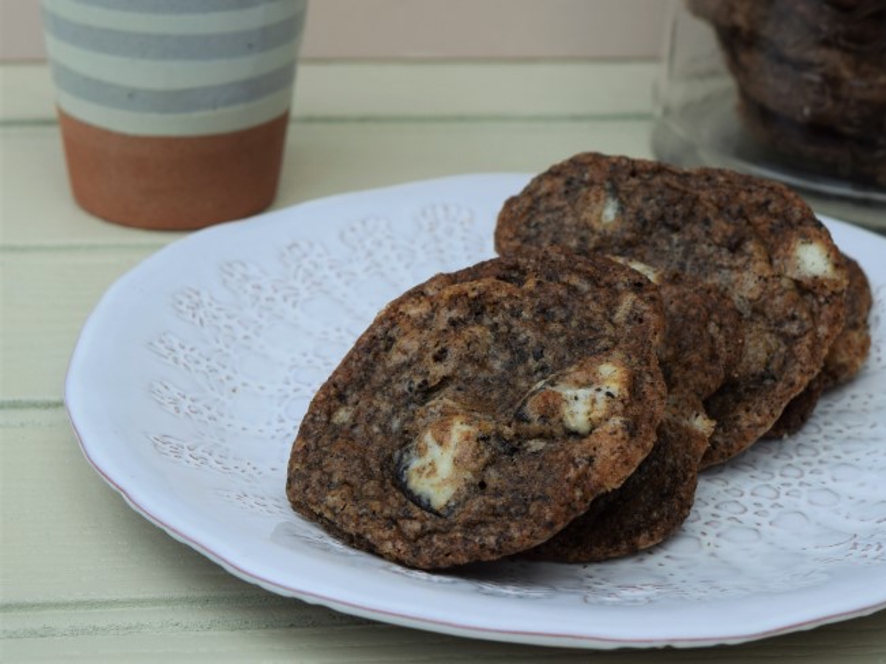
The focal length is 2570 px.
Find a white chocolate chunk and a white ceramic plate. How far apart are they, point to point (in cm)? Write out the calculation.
White chocolate chunk: pixel (441, 461), depth ≈ 52.8 cm
White ceramic plate: pixel (746, 528), depth ≈ 56.4 cm
Difference across the image ≈ 6.7 cm
Depth difference = 56.4 - 52.8 = 3.6 cm
Total distance = sqrt(difference across the image^2 + depth difference^2) = sqrt(6.7^2 + 3.6^2) = 7.6 cm
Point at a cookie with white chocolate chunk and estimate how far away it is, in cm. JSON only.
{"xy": [485, 410], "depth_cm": 53.9}
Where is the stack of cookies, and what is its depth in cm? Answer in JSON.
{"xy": [581, 370], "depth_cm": 53.4}
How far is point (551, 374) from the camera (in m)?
0.542
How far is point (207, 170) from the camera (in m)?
0.713
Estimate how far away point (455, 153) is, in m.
0.796
